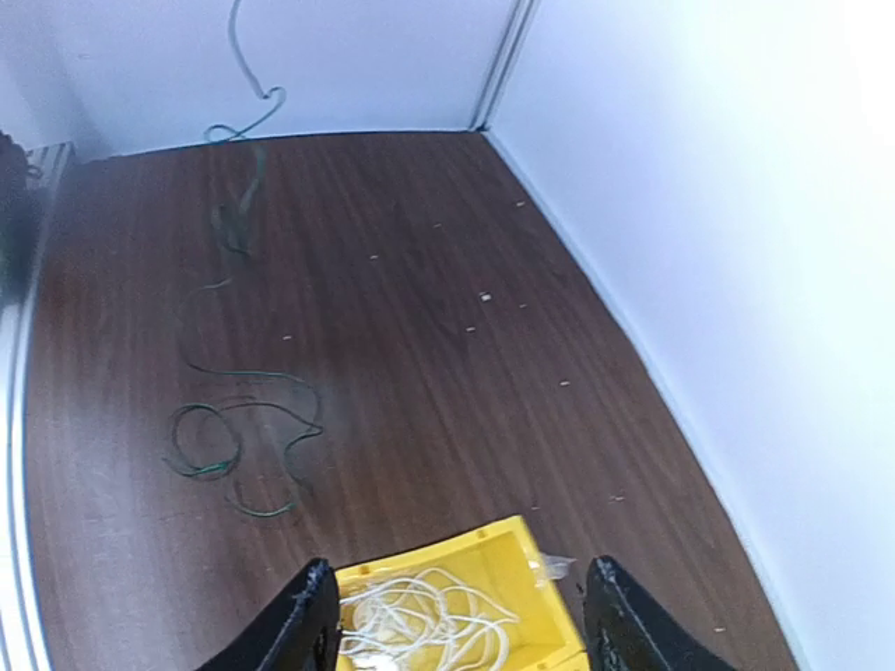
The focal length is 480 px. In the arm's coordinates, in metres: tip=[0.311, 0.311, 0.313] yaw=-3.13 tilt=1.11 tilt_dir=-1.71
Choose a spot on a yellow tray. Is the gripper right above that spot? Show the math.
Yellow tray: pixel (495, 558)
Where the gripper would land: (357, 630)
Error right in the picture ~ 0.110 m
Error up in the picture ~ 0.065 m
Picture right, in the arm's axes = (cos(yaw), sin(yaw)) = (cos(-3.13), sin(-3.13)) = (-1.000, -0.012)
Picture up, in the arm's axes = (-sin(yaw), cos(yaw)) = (0.012, -1.000)
Move = error right * picture right + error up * picture up = 0.110 * (-1.000, -0.012) + 0.065 * (0.012, -1.000) = (-0.109, -0.066) m
Target = tip + move = (0.311, 0.311) + (-0.109, -0.066) = (0.202, 0.245) m
Length of the move = sqrt((-0.109)**2 + (-0.066)**2) = 0.127 m
Lined up (within 0.02 m)? 0.127 >= 0.02, so no
